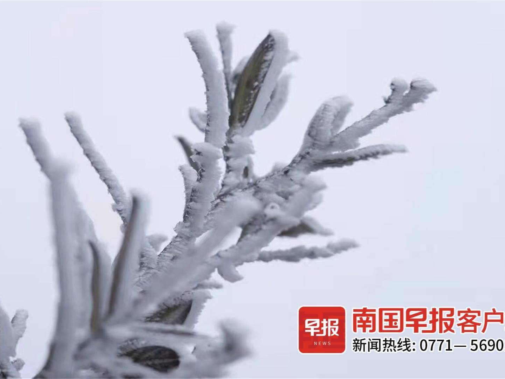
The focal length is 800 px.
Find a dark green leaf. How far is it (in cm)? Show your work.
Location: (251, 82)
Endpoints: (230, 130), (270, 35)
Size in pixels = sqrt((270 - 230)^2 + (130 - 35)^2) = 103 px
Actual size ≈ 4.3 cm
Distance = focal length * actual size / size in pixels = 800 * 4.3 / 103 = 33.4 cm
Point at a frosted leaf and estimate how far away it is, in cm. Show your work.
Location: (258, 82)
Endpoints: (230, 134), (278, 32)
Size in pixels = sqrt((278 - 230)^2 + (134 - 32)^2) = 113 px
Actual size ≈ 4.7 cm
Distance = focal length * actual size / size in pixels = 800 * 4.7 / 113 = 33.3 cm
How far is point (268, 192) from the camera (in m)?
0.325
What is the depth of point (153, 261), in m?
0.327
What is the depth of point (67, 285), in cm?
23.5
